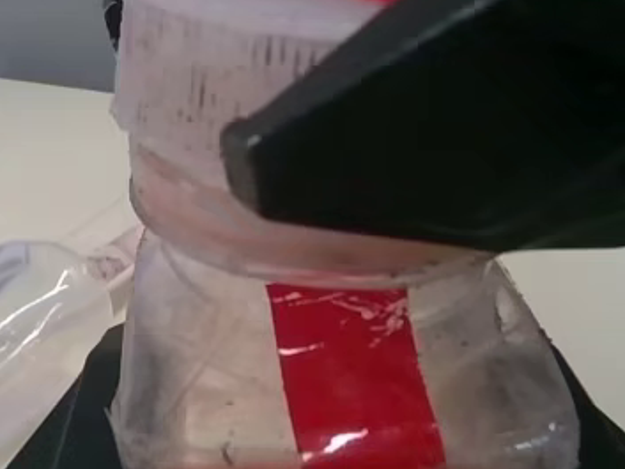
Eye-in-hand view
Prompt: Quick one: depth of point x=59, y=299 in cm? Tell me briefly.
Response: 29.7 cm.

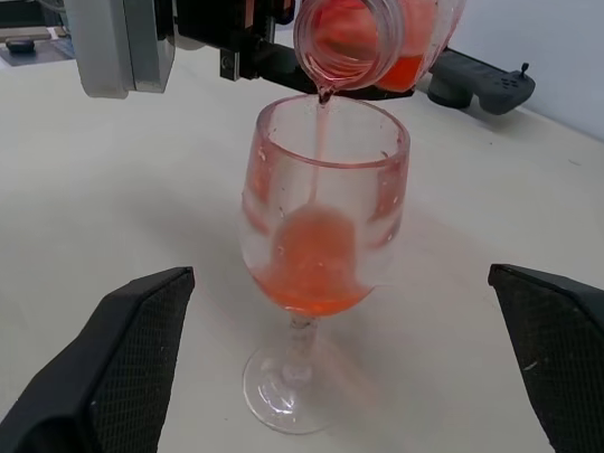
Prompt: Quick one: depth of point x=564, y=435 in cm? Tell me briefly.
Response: 7.5 cm.

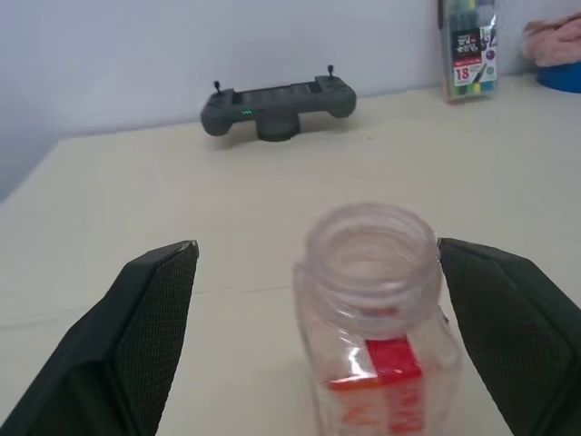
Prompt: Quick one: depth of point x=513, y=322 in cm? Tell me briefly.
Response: 6.9 cm.

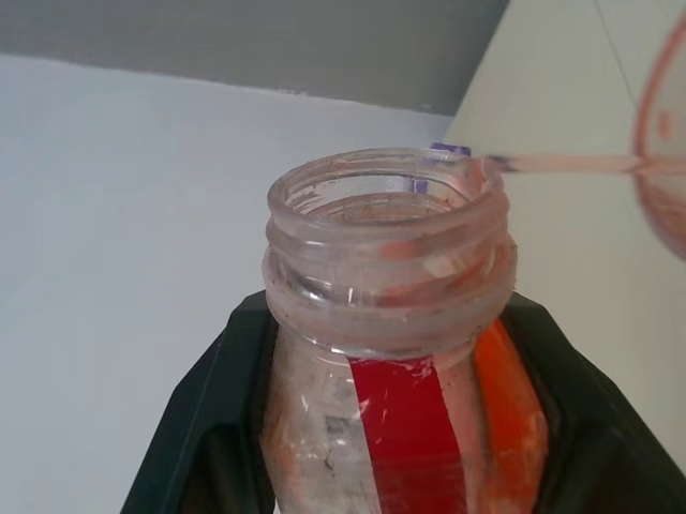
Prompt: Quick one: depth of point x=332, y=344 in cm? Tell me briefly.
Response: 6.6 cm.

